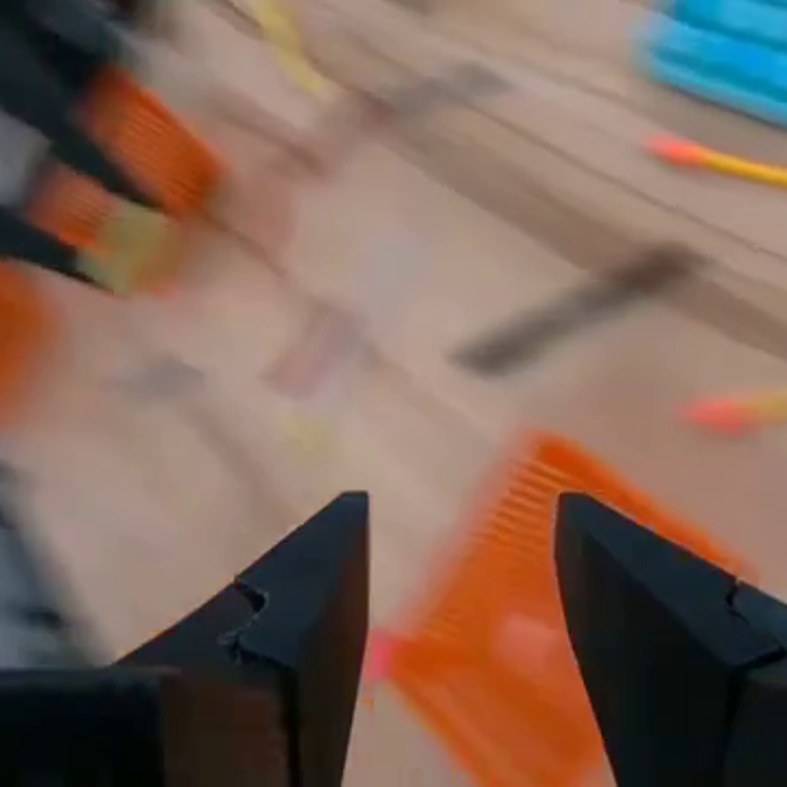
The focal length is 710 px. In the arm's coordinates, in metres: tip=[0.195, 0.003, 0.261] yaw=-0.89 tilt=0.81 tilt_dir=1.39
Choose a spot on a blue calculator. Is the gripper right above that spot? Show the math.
Blue calculator: at (781, 57)
Spot straight below the gripper: (754, 548)
Error right in the picture ≈ 0.039 m
Error up in the picture ≈ 0.231 m
Picture right, in the arm's axes = (cos(yaw), sin(yaw)) = (cos(-0.89), sin(-0.89)) = (0.629, -0.777)
Picture up, in the arm's axes = (-sin(yaw), cos(yaw)) = (0.777, 0.629)
Move = error right * picture right + error up * picture up = 0.039 * (0.629, -0.777) + 0.231 * (0.777, 0.629) = (0.204, 0.115) m
Goal = tip + move = (0.195, 0.003) + (0.204, 0.115) = (0.399, 0.118) m
Distance to move = sqrt(0.204^2 + 0.115^2) = 0.234 m
Lined up (within 0.02 m)? 0.234 >= 0.02, so no
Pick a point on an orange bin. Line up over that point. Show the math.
Orange bin: at (484, 670)
Spot straight below the gripper: (754, 548)
Error right in the picture ≈ -0.141 m
Error up in the picture ≈ -0.065 m
Picture right, in the arm's axes = (cos(yaw), sin(yaw)) = (cos(-0.89), sin(-0.89)) = (0.629, -0.777)
Picture up, in the arm's axes = (-sin(yaw), cos(yaw)) = (0.777, 0.629)
Move = error right * picture right + error up * picture up = -0.141 * (0.629, -0.777) + (-0.065) * (0.777, 0.629) = (-0.139, 0.069) m
Goal = tip + move = (0.195, 0.003) + (-0.139, 0.069) = (0.056, 0.072) m
Distance to move = sqrt((-0.139)^2 + 0.069^2) = 0.155 m
Already lined up (within 0.02 m)? 0.155 >= 0.02, so no
